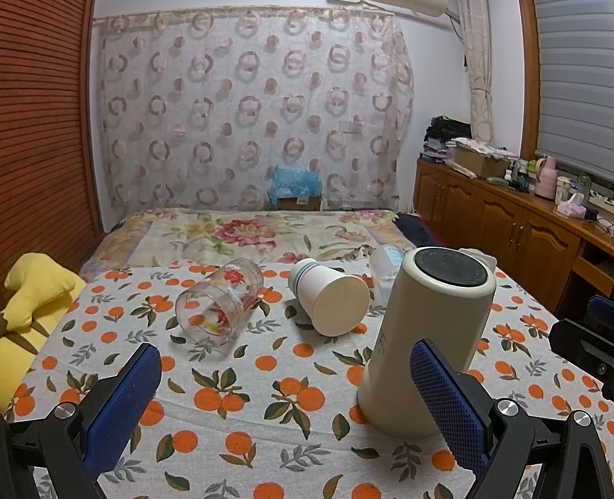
Q1. Along the viewing direction, how far away is the point at (239, 99)?
A1. 6 feet

Q2. Camera distance of the point at (126, 101)?
A2. 6 feet

Q3. In this picture, how far from the camera is the point at (194, 147)?
A3. 7 feet

